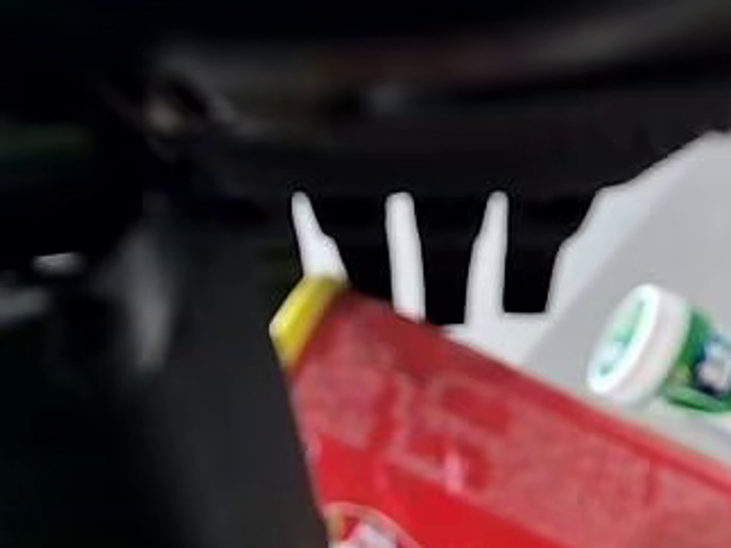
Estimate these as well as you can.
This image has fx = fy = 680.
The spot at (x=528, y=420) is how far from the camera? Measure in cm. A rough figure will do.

Roughly 14 centimeters

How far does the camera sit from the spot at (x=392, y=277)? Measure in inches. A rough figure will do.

Roughly 6 inches

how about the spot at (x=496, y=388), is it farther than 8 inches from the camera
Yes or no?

No

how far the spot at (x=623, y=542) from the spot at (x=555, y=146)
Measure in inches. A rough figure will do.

Roughly 4 inches

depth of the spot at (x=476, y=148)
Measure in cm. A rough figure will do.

Roughly 6 centimeters

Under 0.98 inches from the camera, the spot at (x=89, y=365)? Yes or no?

No

